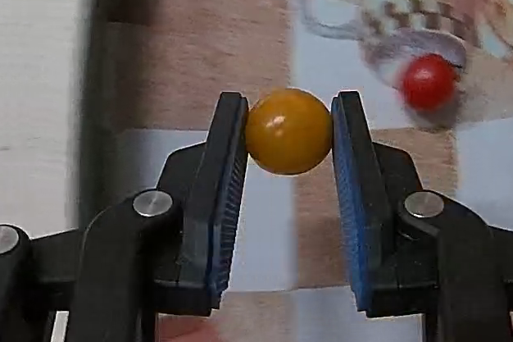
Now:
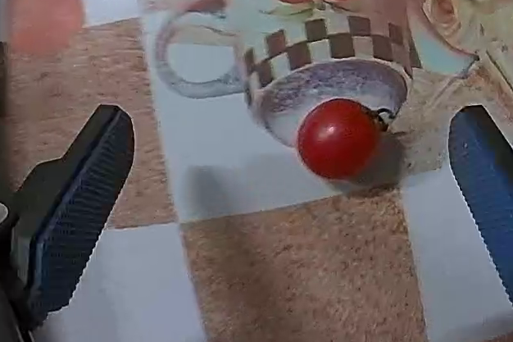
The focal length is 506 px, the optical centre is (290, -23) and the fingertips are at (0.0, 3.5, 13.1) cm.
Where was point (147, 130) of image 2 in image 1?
[281, 54]
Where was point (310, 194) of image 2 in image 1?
[393, 123]
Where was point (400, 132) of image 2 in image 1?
[461, 91]
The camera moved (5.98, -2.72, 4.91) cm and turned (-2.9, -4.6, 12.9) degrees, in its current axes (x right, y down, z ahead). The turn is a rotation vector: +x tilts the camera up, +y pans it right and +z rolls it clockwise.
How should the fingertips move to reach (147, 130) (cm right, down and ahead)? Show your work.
Match in image 1: (281, 54)
Lens distortion: noticeable, but triangulation still works here
Without the rotation = (281, 54) rotated by (2.9, 4.6, -12.9) degrees = (336, 24)
Parallax in x = 336 - 147 = 189 px
Pixels from centre = 336 - 290 = 46 px
Depth = (focal length * move right - pixels from centre * move ahead) / parallax = (506 * 5.98 - 46 * 4.91) / 189 = (3025.88 - 225.86) / 189 = 2800.02 / 189 = 14.8 cm
Right of the camera ≈ -4.4 cm
Down from the camera ≈ 4.8 cm
Offset = (right, down, depth) - fingertips = (-4.4, 4.8, 14.8) - (0.0, 3.5, 13.1) = (-4.4, 1.3, 1.7) cm
Would the fingertips close on that exact spot? maybe
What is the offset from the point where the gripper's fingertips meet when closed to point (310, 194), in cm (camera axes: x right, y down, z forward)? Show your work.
Match in image 1: (393, 123)
Lens distortion: noticeable, but triangulation still works here
Without the rotation = (393, 123) rotated by (2.9, 4.6, -12.9) degrees = (462, 67)
Parallax in x = 462 - 310 = 152 px
Pixels from centre = 462 - 290 = 172 px
Depth = (focal length * move right - pixels from centre * move ahead) / parallax = (506 * 5.98 - 172 * 4.91) / 152 = (3025.88 - 844.52) / 152 = 2181.36 / 152 = 14.4 cm
Right of the camera ≈ 0.6 cm
Down from the camera ≈ 6.6 cm
Offset = (right, down, depth) - fingertips = (0.6, 6.6, 14.4) - (0.0, 3.5, 13.1) = (0.6, 3.1, 1.3) cm
Would the fingertips close on that exact spot? no
